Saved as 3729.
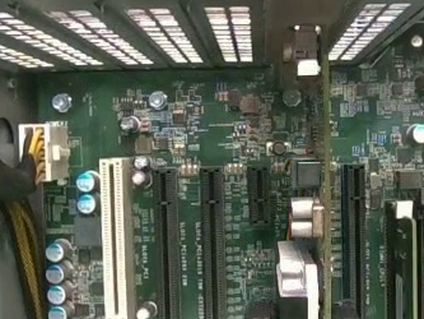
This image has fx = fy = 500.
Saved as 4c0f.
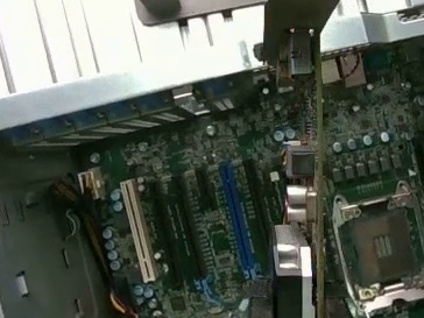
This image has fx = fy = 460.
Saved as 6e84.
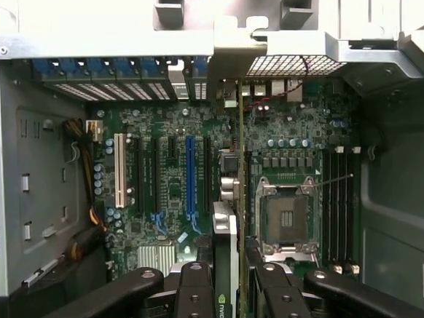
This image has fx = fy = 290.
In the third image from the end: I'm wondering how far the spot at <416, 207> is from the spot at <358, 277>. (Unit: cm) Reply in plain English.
The spot at <358, 277> and the spot at <416, 207> sit about 4 centimeters from each other.
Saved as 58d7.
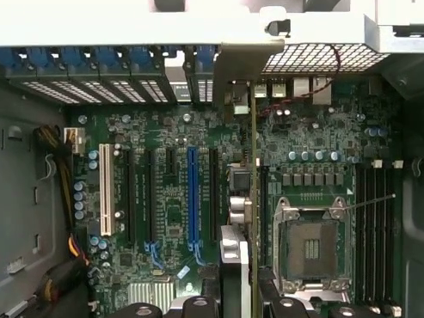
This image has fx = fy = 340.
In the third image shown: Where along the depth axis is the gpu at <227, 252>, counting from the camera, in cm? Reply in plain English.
The gpu at <227, 252> lies at roughly 13 centimeters from the camera.
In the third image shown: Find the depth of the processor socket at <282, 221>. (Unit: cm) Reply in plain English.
The estimated depth of the processor socket at <282, 221> from the camera is 35 centimeters.
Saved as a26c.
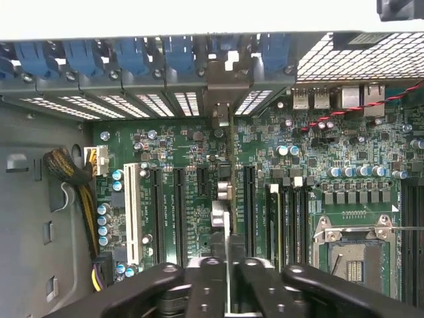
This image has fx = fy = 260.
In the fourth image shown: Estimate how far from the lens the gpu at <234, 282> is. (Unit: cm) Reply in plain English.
The depth of the gpu at <234, 282> is 13 centimeters.
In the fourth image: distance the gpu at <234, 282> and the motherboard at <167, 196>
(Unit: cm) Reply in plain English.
As the crow flies, the gpu at <234, 282> to the motherboard at <167, 196> is 21 centimeters.
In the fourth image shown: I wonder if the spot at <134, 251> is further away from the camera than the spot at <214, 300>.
yes
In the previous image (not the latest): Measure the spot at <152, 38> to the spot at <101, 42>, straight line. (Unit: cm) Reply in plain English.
The distance from the spot at <152, 38> to the spot at <101, 42> is 3 centimeters.
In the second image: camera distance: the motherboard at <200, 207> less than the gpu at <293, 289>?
no
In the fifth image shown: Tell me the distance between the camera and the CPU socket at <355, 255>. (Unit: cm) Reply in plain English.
Relative to the camera, the CPU socket at <355, 255> sits at a depth of 23 centimeters.
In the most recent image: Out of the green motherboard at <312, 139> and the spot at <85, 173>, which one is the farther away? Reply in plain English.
Between the green motherboard at <312, 139> and the spot at <85, 173>, the greater distance from the camera belongs to the green motherboard at <312, 139>.
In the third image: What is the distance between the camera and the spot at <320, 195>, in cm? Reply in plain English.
The spot at <320, 195> appears at a camera distance of 35 centimeters.
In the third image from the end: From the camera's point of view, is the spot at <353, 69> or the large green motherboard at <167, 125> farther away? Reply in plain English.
Of the two, the large green motherboard at <167, 125> and the spot at <353, 69>, the farther is the large green motherboard at <167, 125>.
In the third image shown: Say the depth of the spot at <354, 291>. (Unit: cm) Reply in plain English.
The spot at <354, 291> is at a depth of 9 centimeters.
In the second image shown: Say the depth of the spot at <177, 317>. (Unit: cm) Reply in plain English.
Seen from the camera, the spot at <177, 317> lies at a depth of 40 centimeters.
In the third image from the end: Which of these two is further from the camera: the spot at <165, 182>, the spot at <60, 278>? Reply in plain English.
Of the spot at <165, 182> and the spot at <60, 278>, the more remote from the camera is the spot at <165, 182>.
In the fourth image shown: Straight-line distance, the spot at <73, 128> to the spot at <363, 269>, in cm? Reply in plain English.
Measured point to point, the spot at <73, 128> and the spot at <363, 269> are 31 centimeters apart.
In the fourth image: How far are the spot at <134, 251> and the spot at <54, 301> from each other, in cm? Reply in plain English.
In the real scene, the spot at <134, 251> and the spot at <54, 301> are separated by 9 centimeters, point to point.
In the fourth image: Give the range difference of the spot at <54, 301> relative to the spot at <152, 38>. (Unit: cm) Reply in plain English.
From the viewpoint, the spot at <54, 301> is farther than the spot at <152, 38> by approximately 7 centimeters.
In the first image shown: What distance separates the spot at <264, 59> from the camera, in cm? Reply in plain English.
The spot at <264, 59> lies at roughly 20 centimeters from the camera.
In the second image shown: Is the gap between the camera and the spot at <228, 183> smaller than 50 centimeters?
yes
